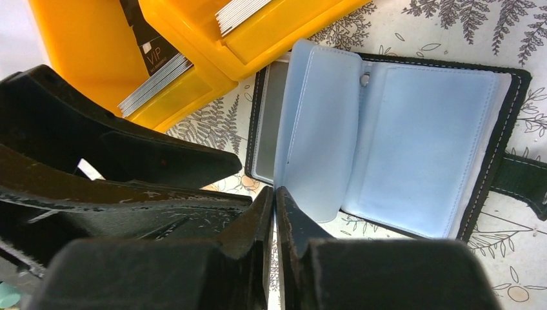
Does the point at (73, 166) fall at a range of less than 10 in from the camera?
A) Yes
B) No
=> A)
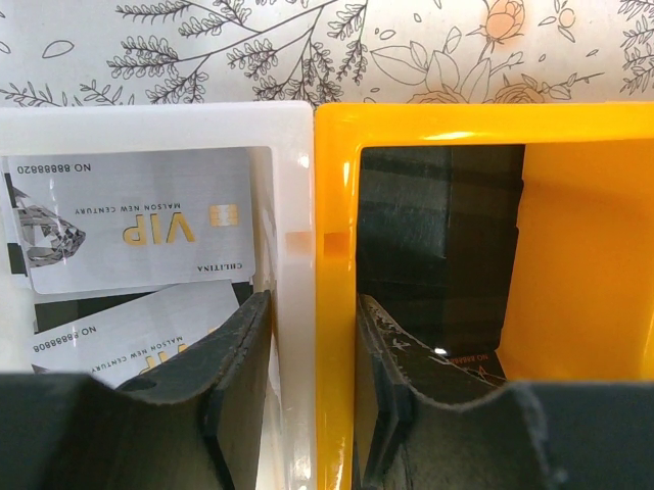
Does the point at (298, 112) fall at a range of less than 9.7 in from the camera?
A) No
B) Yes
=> B)
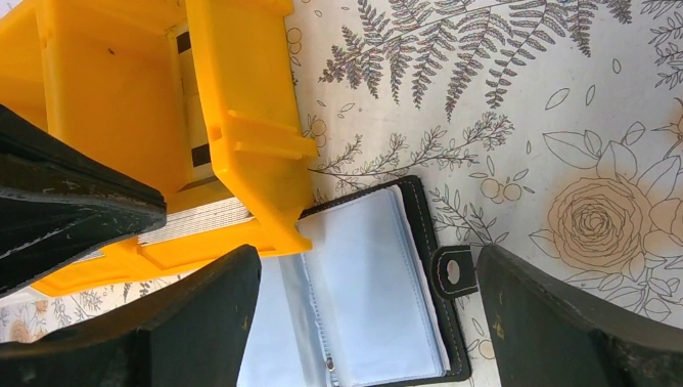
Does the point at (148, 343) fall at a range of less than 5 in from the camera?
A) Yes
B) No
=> A)
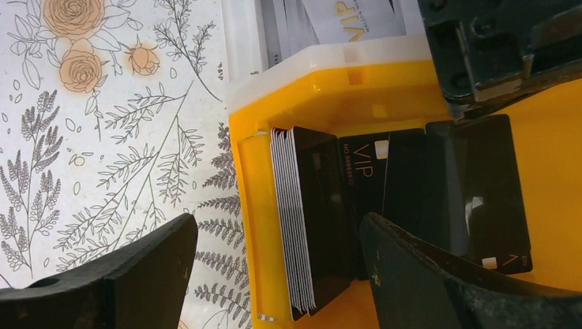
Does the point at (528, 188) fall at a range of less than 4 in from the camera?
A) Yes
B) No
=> B)
